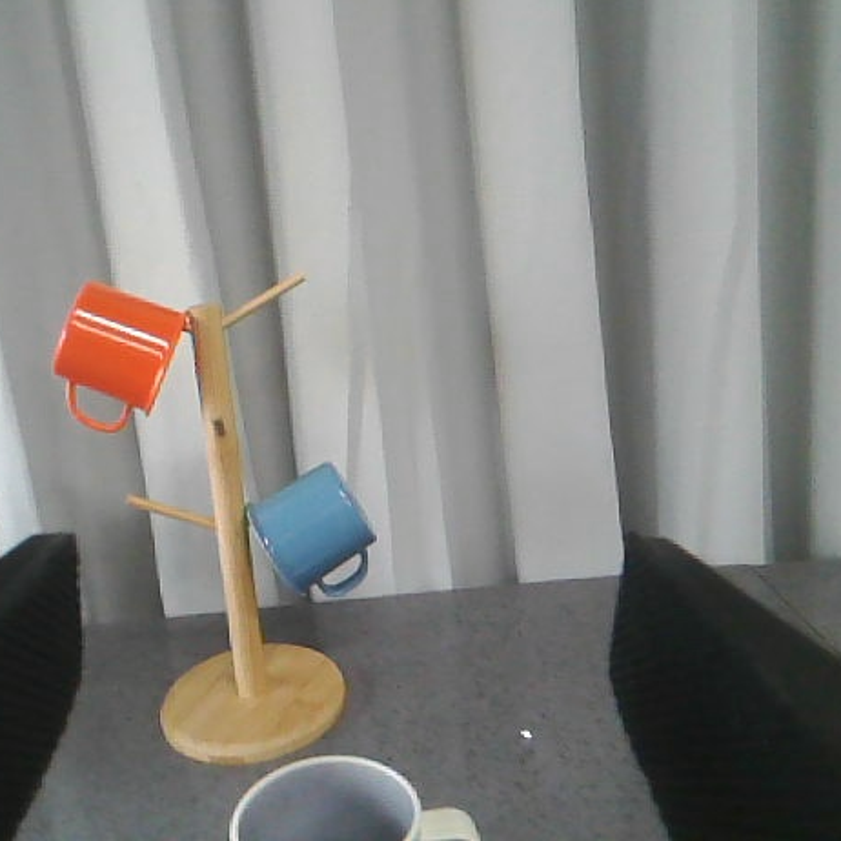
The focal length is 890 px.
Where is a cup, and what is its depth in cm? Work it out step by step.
Location: (117, 344)
Endpoints: (59, 338), (162, 380)
Apparent size = √((162 - 59)² + (380 - 338)²) = 111 px
True size ≈ 7.1 cm
Distance from the camera = focal length × true size / apparent size = 890 × 7.1 / 111 = 56.9 cm
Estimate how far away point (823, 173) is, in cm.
71.0
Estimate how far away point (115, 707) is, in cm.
66.7
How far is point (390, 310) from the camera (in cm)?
74.5
